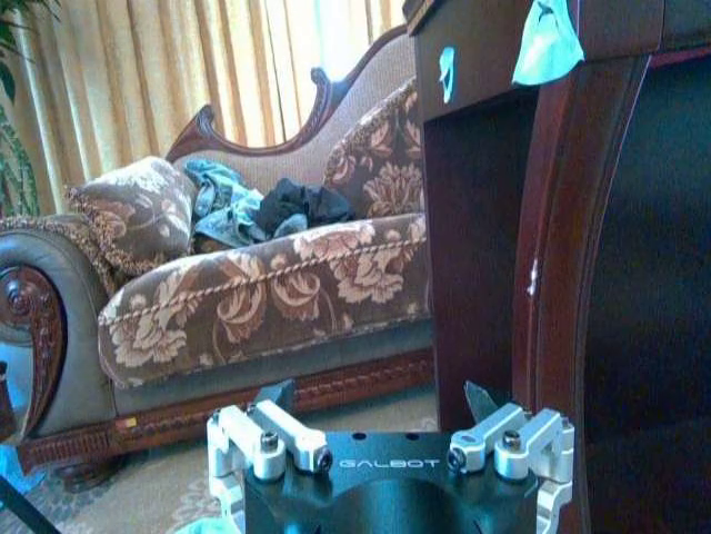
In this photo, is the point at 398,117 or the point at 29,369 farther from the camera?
the point at 398,117

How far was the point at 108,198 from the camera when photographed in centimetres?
105.7

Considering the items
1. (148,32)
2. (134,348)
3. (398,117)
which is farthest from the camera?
(148,32)

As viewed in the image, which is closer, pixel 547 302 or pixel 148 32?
pixel 547 302

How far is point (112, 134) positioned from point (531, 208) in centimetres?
266.4

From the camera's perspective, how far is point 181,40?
7.443ft

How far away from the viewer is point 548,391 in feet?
1.168

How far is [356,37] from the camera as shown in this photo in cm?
236.2

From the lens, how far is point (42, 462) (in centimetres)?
103.1

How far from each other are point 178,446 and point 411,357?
80.1cm

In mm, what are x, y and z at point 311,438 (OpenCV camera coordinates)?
(-19, 50, 145)

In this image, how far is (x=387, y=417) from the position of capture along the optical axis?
116.6cm

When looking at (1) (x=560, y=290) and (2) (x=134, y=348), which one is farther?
(2) (x=134, y=348)

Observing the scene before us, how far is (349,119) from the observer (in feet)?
6.116

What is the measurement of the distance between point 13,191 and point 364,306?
2.162 m

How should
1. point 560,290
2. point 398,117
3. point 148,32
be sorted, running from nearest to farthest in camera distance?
point 560,290, point 398,117, point 148,32

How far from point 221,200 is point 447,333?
45.46 inches

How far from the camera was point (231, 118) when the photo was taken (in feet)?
7.816

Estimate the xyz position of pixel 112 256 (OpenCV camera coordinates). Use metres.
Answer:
(-0.700, -0.034, 1.019)

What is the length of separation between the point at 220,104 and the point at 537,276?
7.937ft

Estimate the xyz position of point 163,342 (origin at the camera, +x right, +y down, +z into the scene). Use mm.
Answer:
(-522, 139, 961)

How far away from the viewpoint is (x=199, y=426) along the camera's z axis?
3.544 feet

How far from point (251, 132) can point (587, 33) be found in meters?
2.358
